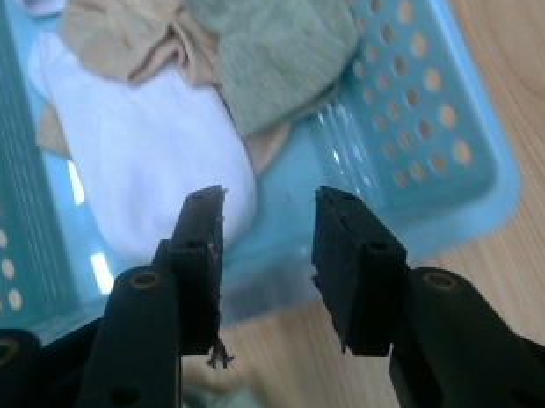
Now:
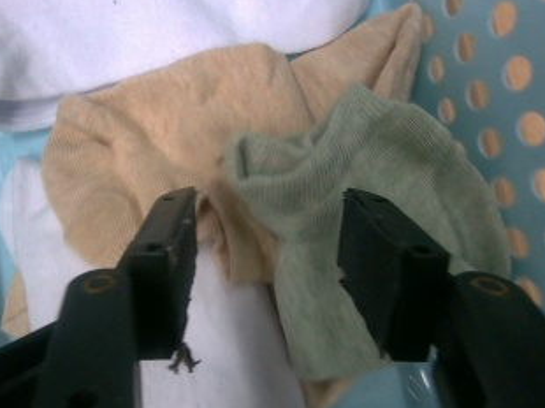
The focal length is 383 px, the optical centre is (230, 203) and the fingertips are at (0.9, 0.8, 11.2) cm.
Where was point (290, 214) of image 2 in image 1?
[221, 15]
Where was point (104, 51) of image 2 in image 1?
out of view
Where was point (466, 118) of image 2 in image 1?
out of view
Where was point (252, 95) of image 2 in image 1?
out of view
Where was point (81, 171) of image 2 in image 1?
[87, 26]
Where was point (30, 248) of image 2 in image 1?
[56, 76]
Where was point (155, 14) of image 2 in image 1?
out of view
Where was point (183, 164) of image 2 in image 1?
[154, 18]
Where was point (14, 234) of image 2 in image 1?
[43, 74]
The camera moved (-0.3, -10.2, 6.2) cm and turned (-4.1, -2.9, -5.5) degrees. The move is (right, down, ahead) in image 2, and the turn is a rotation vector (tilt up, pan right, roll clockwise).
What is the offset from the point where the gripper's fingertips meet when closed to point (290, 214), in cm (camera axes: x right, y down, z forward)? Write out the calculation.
Same point in image 1: (221, 15)
Lens distortion: small
Corrected for the turn = (221, 15) rotated by (4.1, 2.9, 5.5) degrees = (261, -20)
Disparity in y = -20 - 214 = -234 px
Pixels from centre = -20 - 203 = -223 px
Depth = (focal length · move down - pixels from centre · move ahead) / disparity = (383 · (-10.2) - (-223) · 6.2) / (-234) = (-3906.6 - (-1382.6)) / (-234) = -2524 / (-234) = 10.8 cm
Right of the camera = (x - centre x) · depth / focal length = (290 - 230) · 10.8 / 383 = 1.7 cm
Down from the camera = (y - centre y) · depth / focal length = (214 - 203) · 10.8 / 383 = 0.3 cm
From the fingertips = (right, down, depth) - fingertips = (1.7, 0.3, 10.8) - (0.9, 0.8, 11.2) = (0.8, -0.5, -0.4) cm
Would closing now pinch that exact spot? yes
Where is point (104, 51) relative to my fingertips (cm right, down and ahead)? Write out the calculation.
Same point in image 1: out of view, so can't triangulate
Depth ≈ 14.4 cm
Right of the camera = (x - centre x) · depth / focal length = (104 - 230) · 14.4 / 383 = -4.7 cm
Down from the camera = (y - centre y) · depth / focal length = (51 - 203) · 14.4 / 383 = -5.7 cm
From the fingertips = (right, down, depth) - fingertips = (-4.7, -5.7, 14.4) - (0.9, 0.8, 11.2) = (-5.6, -6.5, 3.2) cm
Would closing now pinch that exact spot? no
